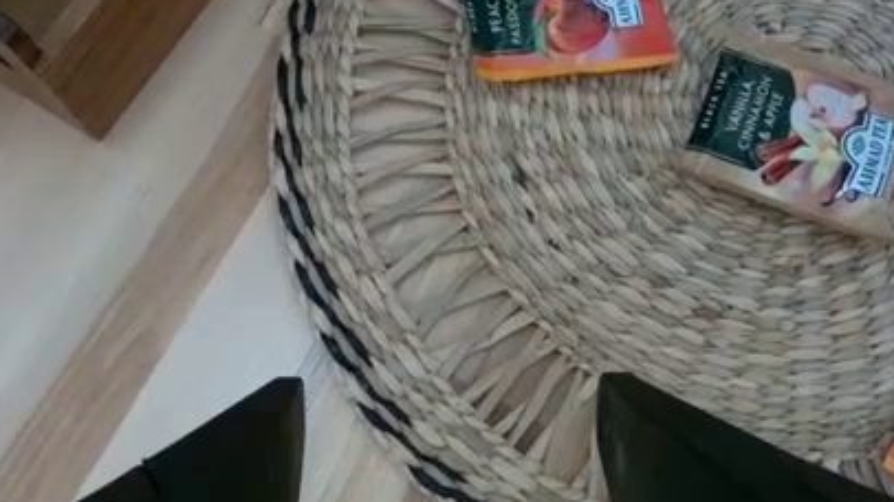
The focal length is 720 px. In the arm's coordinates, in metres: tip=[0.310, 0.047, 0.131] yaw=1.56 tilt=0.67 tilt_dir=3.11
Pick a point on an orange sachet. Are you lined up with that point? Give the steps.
Orange sachet: pixel (564, 7)
Going straight down, the gripper lands at: (413, 474)
Offset right in the image ≈ 0.056 m
Offset up in the image ≈ 0.168 m
Image right, in the arm's axes = (cos(yaw), sin(yaw)) = (cos(1.56), sin(1.56)) = (0.011, 1.000)
Image up, in the arm's axes = (-sin(yaw), cos(yaw)) = (-1.000, 0.011)
Move = offset right × image right + offset up × image up = 0.056 × (0.011, 1.000) + 0.168 × (-1.000, 0.011) = (-0.167, 0.058) m
New position = tip + move = (0.310, 0.047) + (-0.167, 0.058) = (0.143, 0.105) m
Length of the move = √((-0.167)² + 0.058²) = 0.177 m
Lined up (within 0.02 m)? 0.177 ≥ 0.02, so no
